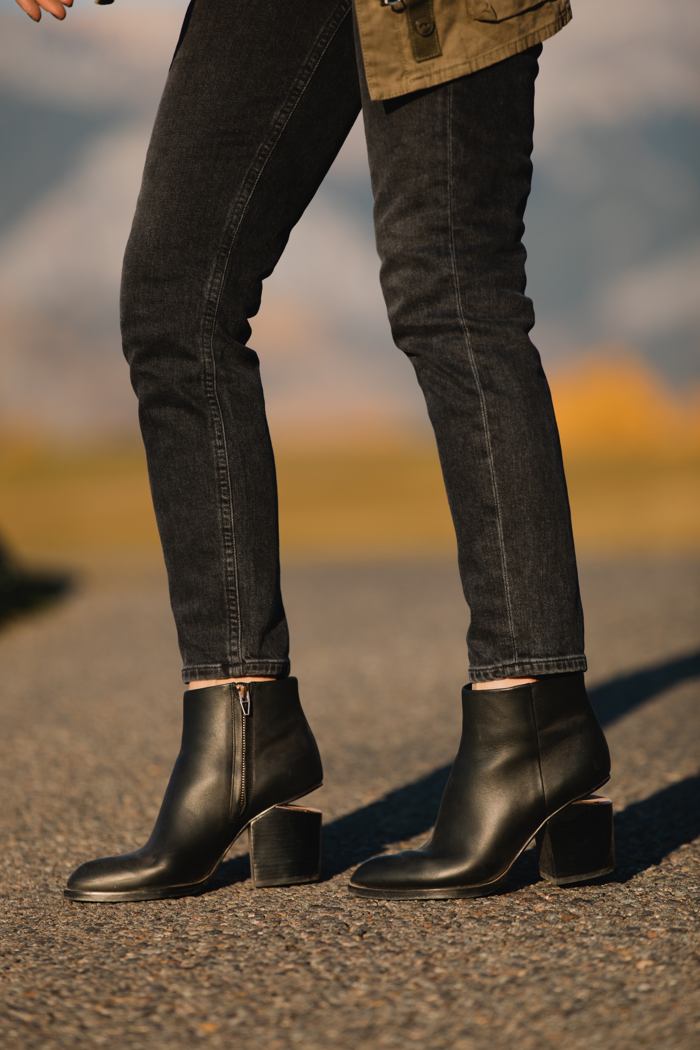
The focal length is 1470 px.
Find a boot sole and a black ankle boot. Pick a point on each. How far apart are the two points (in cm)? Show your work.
Boot sole: pixel (170, 890), depth: about 143.6 cm
Black ankle boot: pixel (507, 795), depth: about 136.8 cm
Difference across the image: about 33.8 cm
Depth difference = 143.6 - 136.8 = 6.8 cm
Straight-line distance = sqrt(difference across the image^2 + depth difference^2) = sqrt(33.8^2 + 6.8^2) = 34.5 cm
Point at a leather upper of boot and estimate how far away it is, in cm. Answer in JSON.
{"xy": [217, 785], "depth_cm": 143.4}
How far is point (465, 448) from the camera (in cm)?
138.2
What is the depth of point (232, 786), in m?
1.437
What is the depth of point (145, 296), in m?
1.447
